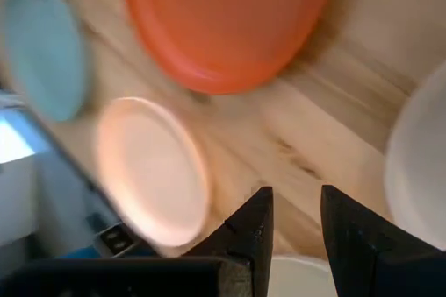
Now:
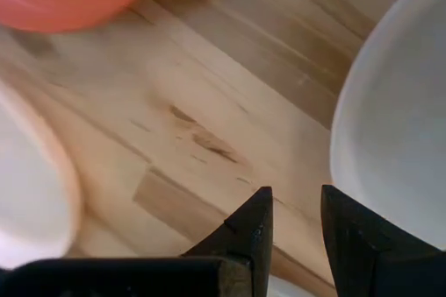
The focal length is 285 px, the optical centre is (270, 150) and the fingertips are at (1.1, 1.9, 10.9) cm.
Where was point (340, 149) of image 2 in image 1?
[394, 170]
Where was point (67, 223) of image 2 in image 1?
[200, 216]
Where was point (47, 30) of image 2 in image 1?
[215, 92]
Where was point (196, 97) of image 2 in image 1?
[295, 133]
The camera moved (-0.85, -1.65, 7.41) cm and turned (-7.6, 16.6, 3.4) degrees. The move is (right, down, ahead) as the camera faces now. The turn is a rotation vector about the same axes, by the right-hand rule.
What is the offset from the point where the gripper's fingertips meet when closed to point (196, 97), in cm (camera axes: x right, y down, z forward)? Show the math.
Same point in image 1: (295, 133)
Lens distortion: small
With the camera's turn undone = (295, 133) rotated by (7.6, -16.6, -3.4) degrees = (209, 95)
Parallax in x = 209 − 196 = 13 px
Pixels from centre = 209 − 270 = -61 px
Depth = (focal length × move right − pixels from centre × move ahead) / parallax = (285 × (-0.85) − (-61) × 7.41) / 13 = (-242.25 − (-452.01)) / 13 = 209.76 / 13 = 16.1 cm
Right of the camera = (x − centre x) × depth / focal length = (196 − 270) × 16.1 / 285 = -4.2 cm
Down from the camera = (y − centre y) × depth / focal length = (97 − 150) × 16.1 / 285 = -3.0 cm
From the fingertips = (right, down, depth) − fingertips = (-4.2, -3.0, 16.1) − (1.1, 1.9, 10.9) = (-5.3, -4.9, 5.2) cm
Would closing now pinch that exact spot? no
